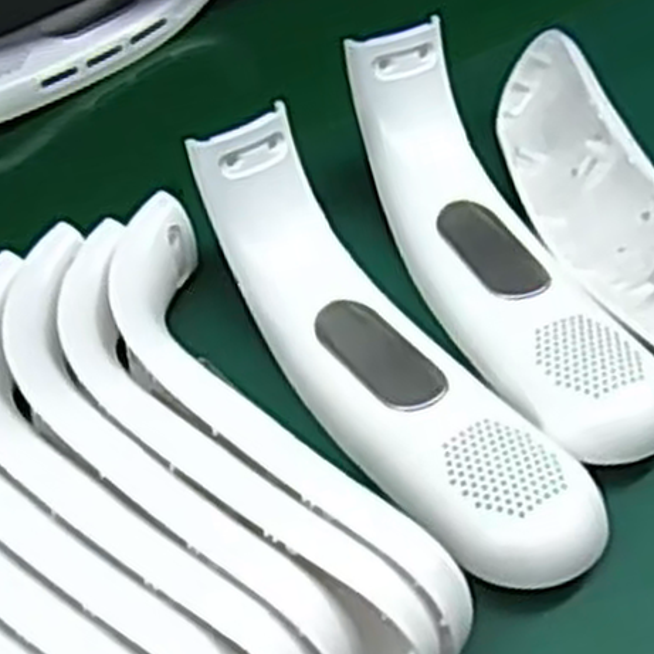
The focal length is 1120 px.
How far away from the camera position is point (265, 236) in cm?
42.0

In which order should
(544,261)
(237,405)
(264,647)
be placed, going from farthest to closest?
(544,261) > (237,405) > (264,647)

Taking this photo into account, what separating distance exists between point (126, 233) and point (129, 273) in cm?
2.1

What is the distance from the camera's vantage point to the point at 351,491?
1.056ft

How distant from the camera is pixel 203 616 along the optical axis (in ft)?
0.95

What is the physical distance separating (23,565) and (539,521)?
15.0cm

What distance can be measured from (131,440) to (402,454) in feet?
0.29

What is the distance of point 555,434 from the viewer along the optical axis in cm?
36.8

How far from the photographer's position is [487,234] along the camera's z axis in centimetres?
43.2

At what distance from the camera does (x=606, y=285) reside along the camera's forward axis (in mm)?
414

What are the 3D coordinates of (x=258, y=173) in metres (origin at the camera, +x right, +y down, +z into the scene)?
(-0.026, -0.057, 0.420)

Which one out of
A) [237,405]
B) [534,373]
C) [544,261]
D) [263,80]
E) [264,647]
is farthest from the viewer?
[263,80]

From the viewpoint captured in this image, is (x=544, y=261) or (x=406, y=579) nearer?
(x=406, y=579)

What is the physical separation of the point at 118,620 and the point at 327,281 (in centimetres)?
16.7

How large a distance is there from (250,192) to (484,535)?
0.16m

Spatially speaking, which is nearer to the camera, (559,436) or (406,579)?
(406,579)

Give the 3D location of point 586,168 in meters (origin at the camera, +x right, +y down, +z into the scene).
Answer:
(0.106, -0.065, 0.463)

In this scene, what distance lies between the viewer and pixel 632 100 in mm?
545

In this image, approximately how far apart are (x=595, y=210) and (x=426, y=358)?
108 millimetres

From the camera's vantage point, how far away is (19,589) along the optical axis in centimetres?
29.4

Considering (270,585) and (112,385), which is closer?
(270,585)

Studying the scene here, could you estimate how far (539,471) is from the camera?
347 mm

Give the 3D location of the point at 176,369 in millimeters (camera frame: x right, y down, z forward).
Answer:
(-48, 14, 358)
